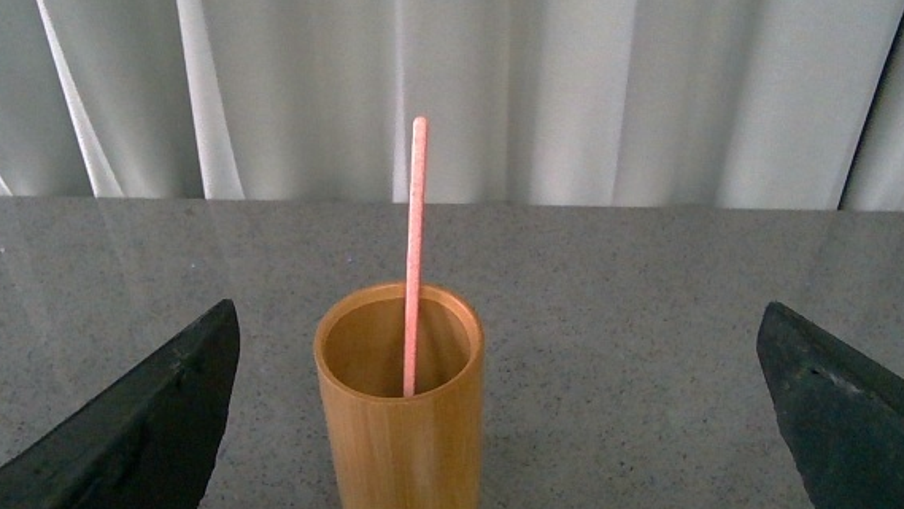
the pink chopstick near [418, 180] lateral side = Left
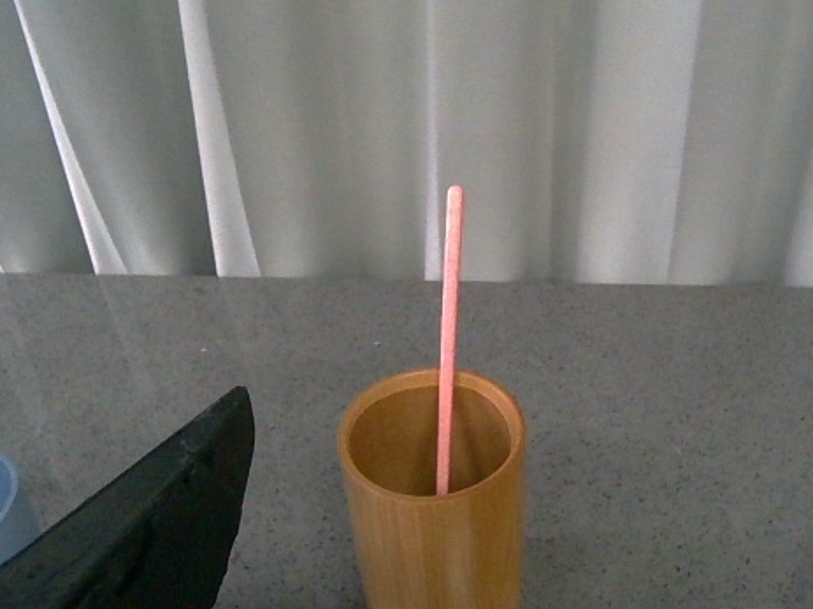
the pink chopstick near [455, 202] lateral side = Left
